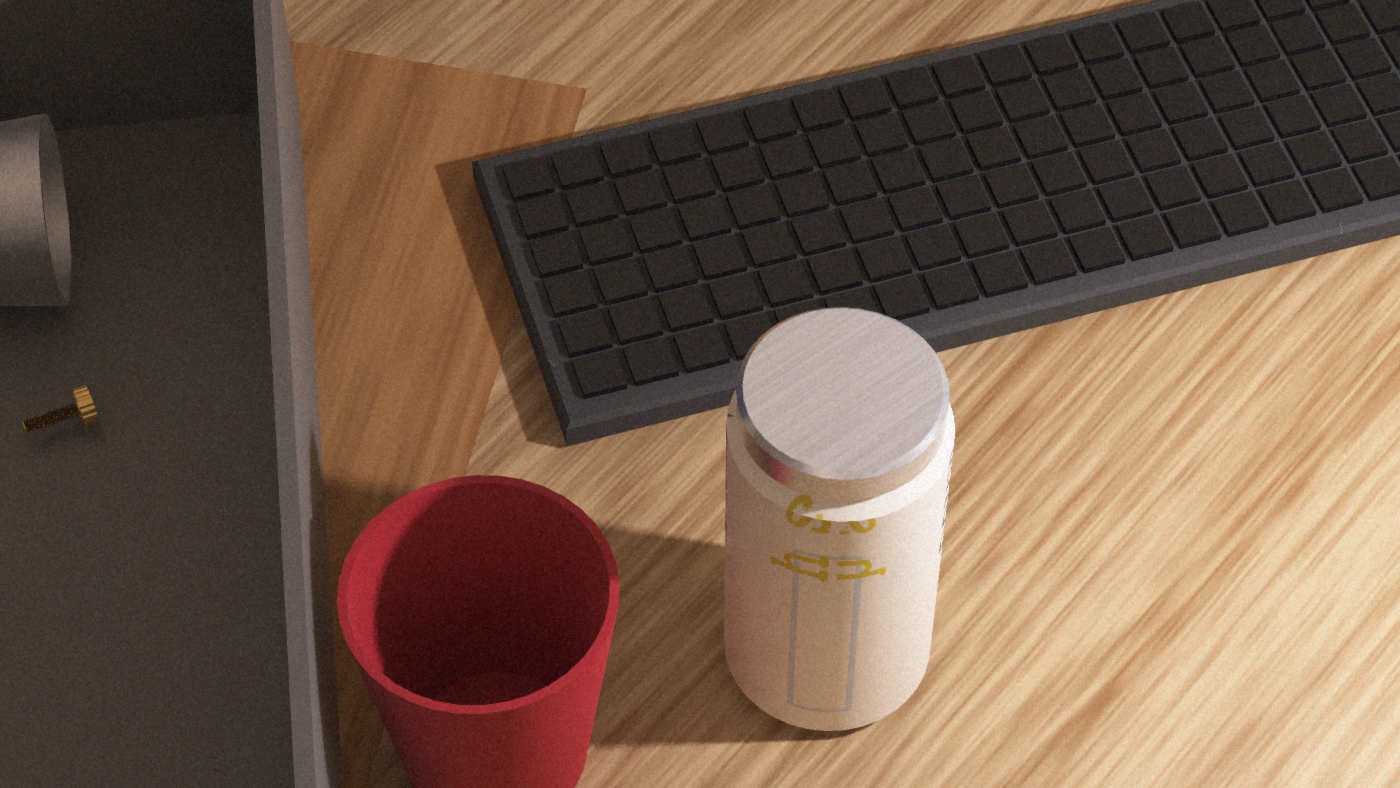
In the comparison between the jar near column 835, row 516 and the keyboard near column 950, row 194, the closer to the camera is the jar.
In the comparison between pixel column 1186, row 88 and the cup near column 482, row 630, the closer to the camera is the cup near column 482, row 630.
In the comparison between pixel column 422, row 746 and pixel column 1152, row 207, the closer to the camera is pixel column 422, row 746.
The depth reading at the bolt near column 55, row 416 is 1081 mm.
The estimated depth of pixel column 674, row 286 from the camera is 1111 mm.
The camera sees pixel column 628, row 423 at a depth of 1086 mm.
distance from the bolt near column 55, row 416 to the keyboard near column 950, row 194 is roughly 336 mm
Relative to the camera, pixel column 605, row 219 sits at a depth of 1130 mm.
